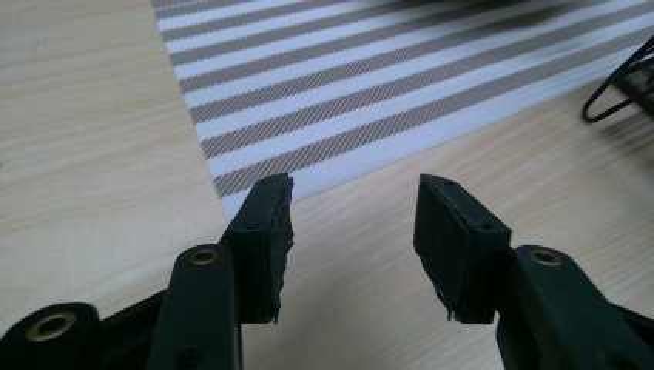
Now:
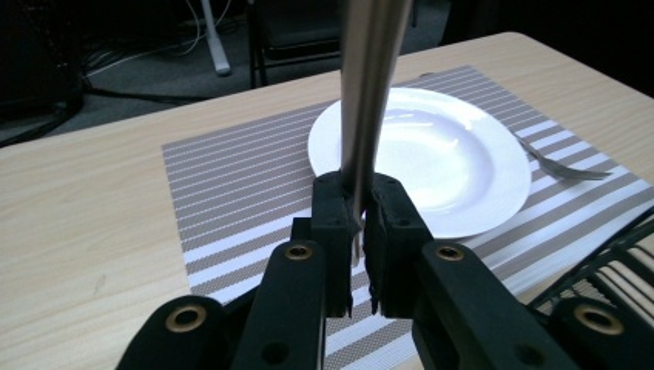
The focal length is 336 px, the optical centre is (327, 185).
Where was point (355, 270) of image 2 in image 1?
[391, 49]
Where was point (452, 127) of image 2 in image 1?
out of view
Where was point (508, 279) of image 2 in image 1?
[586, 68]
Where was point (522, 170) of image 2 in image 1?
out of view
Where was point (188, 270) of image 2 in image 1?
[167, 38]
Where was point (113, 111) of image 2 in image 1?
out of view
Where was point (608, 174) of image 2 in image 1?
out of view
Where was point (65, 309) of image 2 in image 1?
out of view
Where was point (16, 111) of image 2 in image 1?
out of view
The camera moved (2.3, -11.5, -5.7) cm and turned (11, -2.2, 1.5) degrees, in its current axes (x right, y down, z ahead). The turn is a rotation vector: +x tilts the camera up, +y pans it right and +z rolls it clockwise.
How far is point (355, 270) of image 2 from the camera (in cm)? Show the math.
Same point in image 1: (391, 49)
Lens distortion: small
Corrected for the turn = (391, 49) rotated by (-11, 2.2, -1.5) degrees = (398, 117)
Shift in y = 117 - 270 = -153 px
Pixels from centre = 117 - 185 = -68 px
Depth = (focal length × move down - pixels from centre × move ahead) / shift = (336 × (-11.5) - (-68) × (-5.7)) / (-153) = (-3864 - 387.6) / (-153) = -4251.6 / (-153) = 27.8 cm
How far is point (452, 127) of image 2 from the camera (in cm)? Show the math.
Same point in image 1: out of view, so can't triangulate
Depth ≈ 37.0 cm
